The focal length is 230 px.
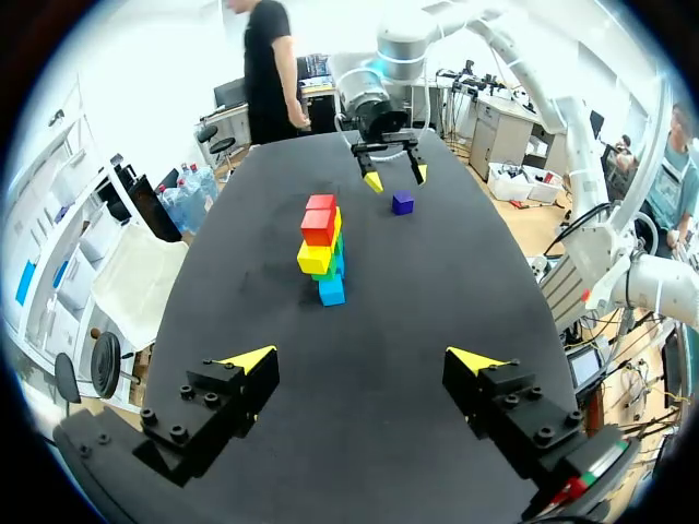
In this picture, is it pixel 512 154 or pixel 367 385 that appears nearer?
pixel 367 385

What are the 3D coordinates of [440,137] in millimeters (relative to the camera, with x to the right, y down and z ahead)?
(990, -1603, 2384)

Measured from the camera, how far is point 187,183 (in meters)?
1.41

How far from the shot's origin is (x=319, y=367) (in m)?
0.26

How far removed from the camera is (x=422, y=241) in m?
0.38

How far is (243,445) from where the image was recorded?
7.54 inches

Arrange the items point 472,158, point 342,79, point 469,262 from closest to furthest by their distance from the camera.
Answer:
point 469,262 < point 342,79 < point 472,158

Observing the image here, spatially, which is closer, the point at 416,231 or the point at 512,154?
the point at 416,231

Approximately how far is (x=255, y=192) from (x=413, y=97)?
2.62 meters

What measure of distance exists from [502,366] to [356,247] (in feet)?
1.06

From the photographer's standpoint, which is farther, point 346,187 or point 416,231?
point 346,187

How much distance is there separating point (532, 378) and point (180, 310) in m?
0.46

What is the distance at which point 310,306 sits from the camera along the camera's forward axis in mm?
316

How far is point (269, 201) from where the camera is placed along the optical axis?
1.591ft

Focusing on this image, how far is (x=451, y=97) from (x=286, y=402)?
9.506 ft

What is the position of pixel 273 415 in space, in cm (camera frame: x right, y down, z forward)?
(-10.5, 18.0, 22.2)

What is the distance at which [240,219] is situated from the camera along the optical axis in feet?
1.49

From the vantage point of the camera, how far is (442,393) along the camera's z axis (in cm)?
23.1

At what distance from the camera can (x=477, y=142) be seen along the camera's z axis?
1.74 meters

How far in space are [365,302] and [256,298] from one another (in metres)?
0.17

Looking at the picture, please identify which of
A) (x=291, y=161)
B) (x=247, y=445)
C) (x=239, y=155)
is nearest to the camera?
(x=247, y=445)

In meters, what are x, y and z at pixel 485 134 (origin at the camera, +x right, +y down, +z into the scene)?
(1.119, -1.183, 1.583)

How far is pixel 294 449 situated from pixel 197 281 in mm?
335
